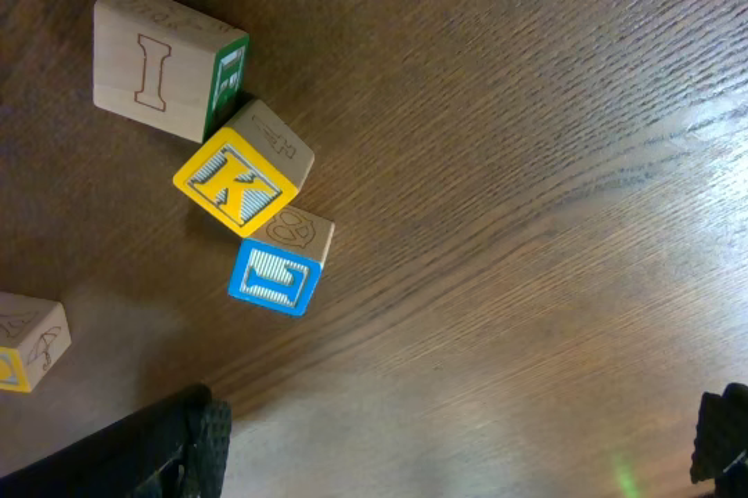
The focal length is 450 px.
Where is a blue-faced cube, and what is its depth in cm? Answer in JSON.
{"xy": [281, 257], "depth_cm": 16.5}
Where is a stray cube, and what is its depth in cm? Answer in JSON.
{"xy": [171, 53], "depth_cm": 12.2}
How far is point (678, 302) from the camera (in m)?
0.229
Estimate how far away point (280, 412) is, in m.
0.267
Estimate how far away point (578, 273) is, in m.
0.215
